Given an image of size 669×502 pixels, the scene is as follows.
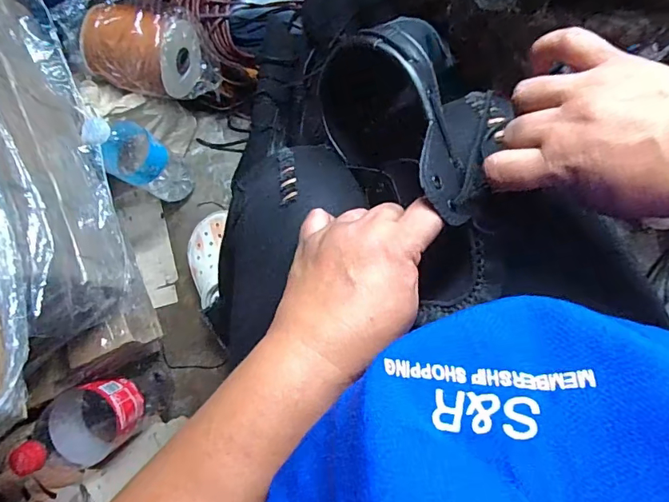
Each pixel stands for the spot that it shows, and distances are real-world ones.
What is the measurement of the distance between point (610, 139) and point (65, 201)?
0.49m

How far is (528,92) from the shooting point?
0.28m

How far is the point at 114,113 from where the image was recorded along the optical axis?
0.63 metres

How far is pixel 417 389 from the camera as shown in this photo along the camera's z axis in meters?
0.19

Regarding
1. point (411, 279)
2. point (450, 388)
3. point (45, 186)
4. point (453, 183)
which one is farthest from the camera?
point (45, 186)

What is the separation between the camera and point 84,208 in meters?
0.51

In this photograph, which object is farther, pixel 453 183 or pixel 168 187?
pixel 168 187

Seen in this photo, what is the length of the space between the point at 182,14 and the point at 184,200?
0.936 ft

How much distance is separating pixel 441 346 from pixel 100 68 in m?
0.66

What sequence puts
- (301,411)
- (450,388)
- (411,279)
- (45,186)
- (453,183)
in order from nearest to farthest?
(450,388)
(301,411)
(411,279)
(453,183)
(45,186)

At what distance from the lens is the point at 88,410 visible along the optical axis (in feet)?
1.92

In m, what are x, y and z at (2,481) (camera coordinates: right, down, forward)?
(-0.377, 0.262, 0.498)

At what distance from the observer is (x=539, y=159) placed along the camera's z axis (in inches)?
10.38

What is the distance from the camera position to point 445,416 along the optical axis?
7.57 inches

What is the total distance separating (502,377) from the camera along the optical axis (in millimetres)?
201

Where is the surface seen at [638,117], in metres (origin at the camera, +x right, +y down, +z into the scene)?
(0.148, -0.065, 0.245)

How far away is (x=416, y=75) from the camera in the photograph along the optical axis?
0.30m

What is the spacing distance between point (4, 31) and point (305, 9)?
1.439 ft

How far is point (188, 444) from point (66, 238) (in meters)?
0.32

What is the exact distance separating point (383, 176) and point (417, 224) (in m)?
0.08

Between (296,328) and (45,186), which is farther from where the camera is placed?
(45,186)

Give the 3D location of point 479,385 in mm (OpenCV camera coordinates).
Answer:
(59, 56, 199)

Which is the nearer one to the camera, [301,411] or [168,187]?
[301,411]
